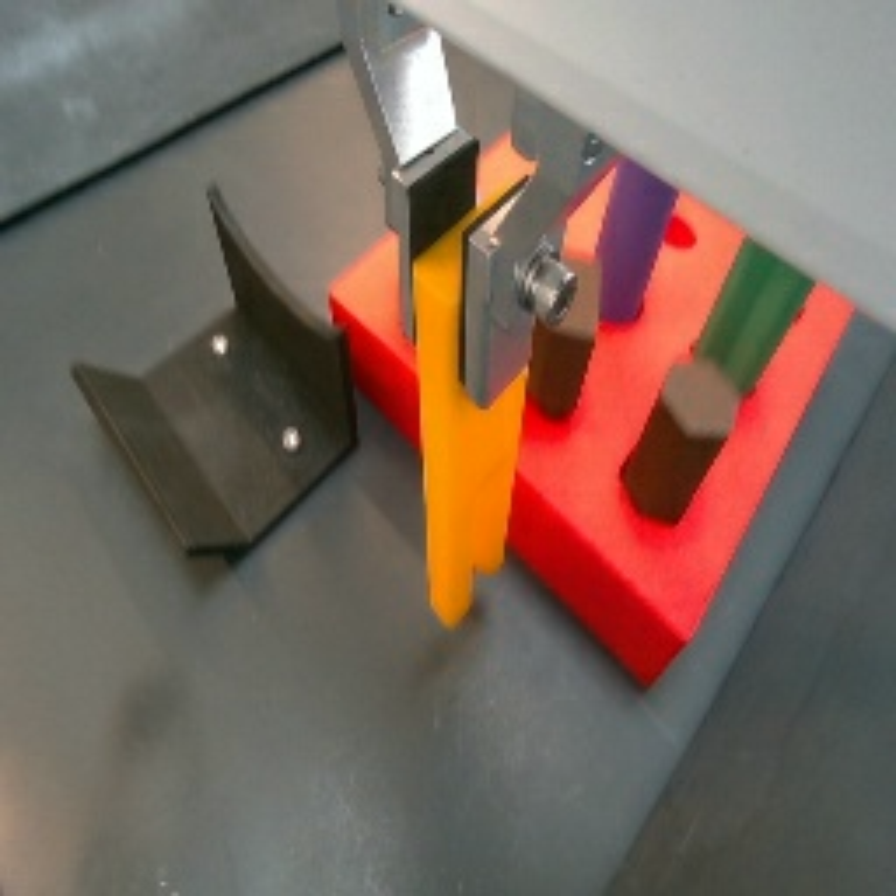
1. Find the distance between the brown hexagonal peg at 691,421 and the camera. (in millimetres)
216 mm or so.
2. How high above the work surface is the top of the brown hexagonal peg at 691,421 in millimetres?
Its top is 101 mm up.
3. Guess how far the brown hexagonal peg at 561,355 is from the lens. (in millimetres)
It's 244 mm away.
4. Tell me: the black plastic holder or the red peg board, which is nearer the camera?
the red peg board
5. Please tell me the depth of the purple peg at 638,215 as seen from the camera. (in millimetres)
It's about 265 mm away.
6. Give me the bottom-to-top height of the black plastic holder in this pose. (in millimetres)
Its top is 63 mm up.
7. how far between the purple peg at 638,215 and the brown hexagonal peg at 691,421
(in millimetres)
That's roughly 91 mm.
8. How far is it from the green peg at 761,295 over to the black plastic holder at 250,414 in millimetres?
Just about 273 mm.
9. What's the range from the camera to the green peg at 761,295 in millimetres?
I'd say 245 mm.
